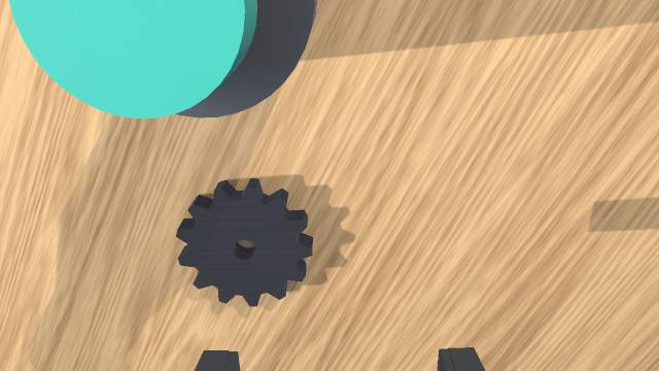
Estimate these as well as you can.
lateral/vertical alignment correction for the gear @ [252, 225]
[inches] Answer in a sentence. 1.3 inches to the left and 0.4 inches up should do it.
Break down the path from the hand to the point at [614, 68] into its three gripper-frame parts. [inches] Answer in a sentence. You'd move 4.0 inches to the right, 2.7 inches up and 3.1 inches forward.
How deep is the gear @ [252, 225] relative to the fingertips, in the gripper's pointing direction, in inches? Tell me briefly. Approximately 2.6 inches.
Am I closer to the point at [397, 365] or to the point at [385, 199]? Answer in a sentence. Closest is the point at [385, 199].
